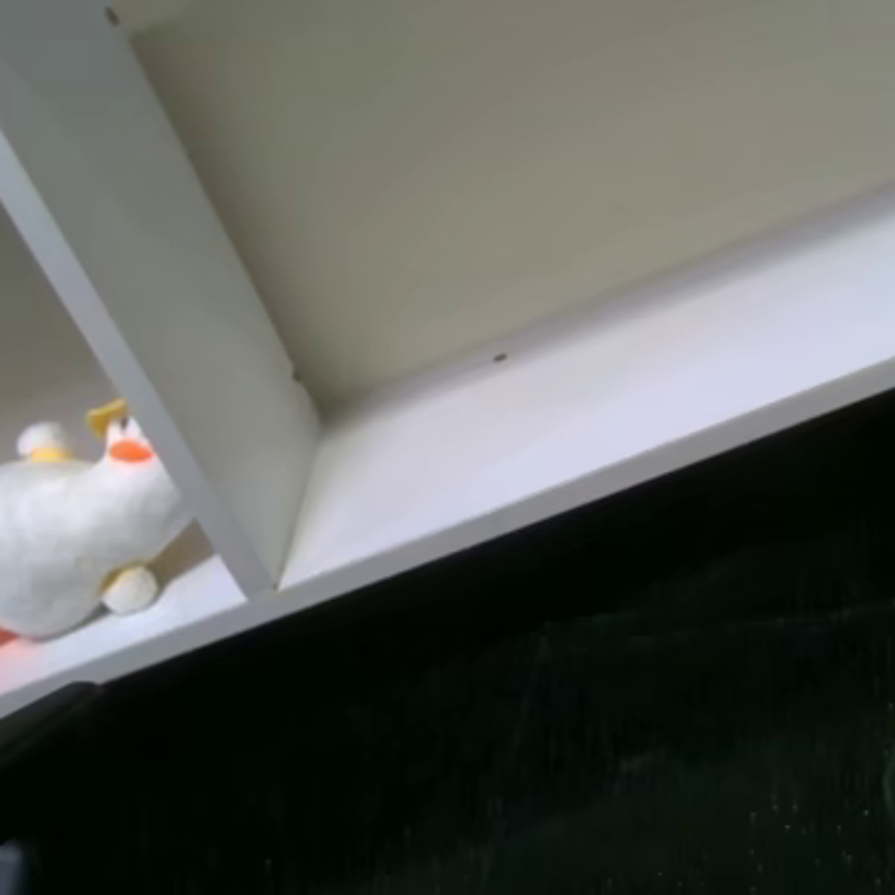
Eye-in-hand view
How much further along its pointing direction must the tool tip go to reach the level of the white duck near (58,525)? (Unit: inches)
8.2 in
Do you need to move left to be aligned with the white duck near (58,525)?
Yes
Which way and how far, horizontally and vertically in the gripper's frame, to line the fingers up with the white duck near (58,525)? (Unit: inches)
Left 7.5 in; down 4.4 in
